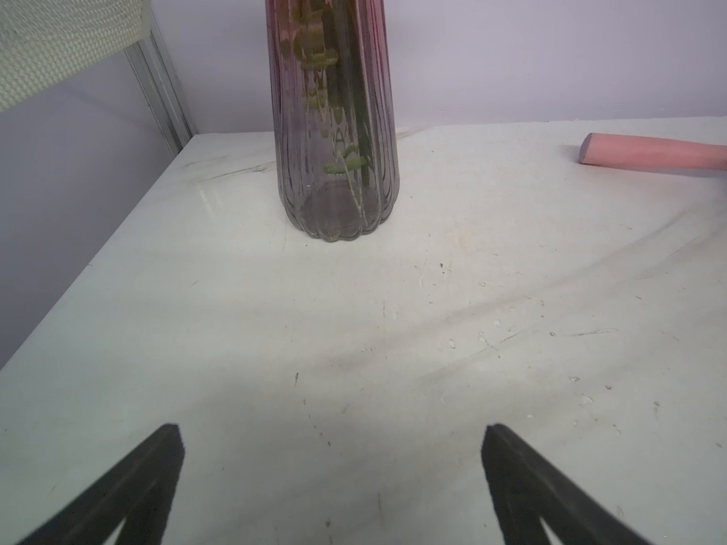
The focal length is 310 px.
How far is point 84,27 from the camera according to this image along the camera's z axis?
165mm

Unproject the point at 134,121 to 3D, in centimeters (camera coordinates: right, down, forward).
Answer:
(-28.4, -17.6, 35.3)

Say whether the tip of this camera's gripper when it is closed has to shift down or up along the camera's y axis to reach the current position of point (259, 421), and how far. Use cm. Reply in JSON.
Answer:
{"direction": "down", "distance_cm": 2.8}

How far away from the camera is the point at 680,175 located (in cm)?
29.9

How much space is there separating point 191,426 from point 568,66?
1.606 feet

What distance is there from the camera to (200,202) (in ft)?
0.996

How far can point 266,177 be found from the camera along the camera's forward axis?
0.329 m

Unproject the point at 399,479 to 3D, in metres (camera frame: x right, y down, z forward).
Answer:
(0.016, 0.093, 0.150)

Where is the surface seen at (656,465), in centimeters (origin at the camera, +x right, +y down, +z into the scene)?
(13.4, 8.3, 15.5)

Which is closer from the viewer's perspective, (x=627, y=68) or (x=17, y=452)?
(x=17, y=452)

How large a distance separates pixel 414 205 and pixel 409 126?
0.519 ft

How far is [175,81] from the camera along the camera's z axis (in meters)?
0.386

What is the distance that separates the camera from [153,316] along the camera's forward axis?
21.3 cm

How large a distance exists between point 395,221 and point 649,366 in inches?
7.14

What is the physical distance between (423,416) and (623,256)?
189mm

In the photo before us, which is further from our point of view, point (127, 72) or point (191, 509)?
point (127, 72)

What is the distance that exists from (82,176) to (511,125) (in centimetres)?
47.5

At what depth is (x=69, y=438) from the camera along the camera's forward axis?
0.160m

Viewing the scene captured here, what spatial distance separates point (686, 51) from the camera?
0.352m

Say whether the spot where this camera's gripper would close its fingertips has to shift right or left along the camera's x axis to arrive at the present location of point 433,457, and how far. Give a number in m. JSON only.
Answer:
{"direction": "right", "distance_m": 0.042}

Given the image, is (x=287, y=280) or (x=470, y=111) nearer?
(x=287, y=280)

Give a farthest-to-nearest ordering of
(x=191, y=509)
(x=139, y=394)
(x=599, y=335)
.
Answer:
(x=599, y=335) > (x=139, y=394) > (x=191, y=509)

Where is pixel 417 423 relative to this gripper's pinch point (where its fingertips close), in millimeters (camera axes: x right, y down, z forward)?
(36, 25, 70)

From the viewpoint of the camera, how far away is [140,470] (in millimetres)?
70

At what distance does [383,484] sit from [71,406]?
0.619ft

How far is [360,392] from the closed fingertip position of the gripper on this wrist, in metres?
0.082

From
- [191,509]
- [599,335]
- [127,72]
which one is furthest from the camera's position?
[127,72]
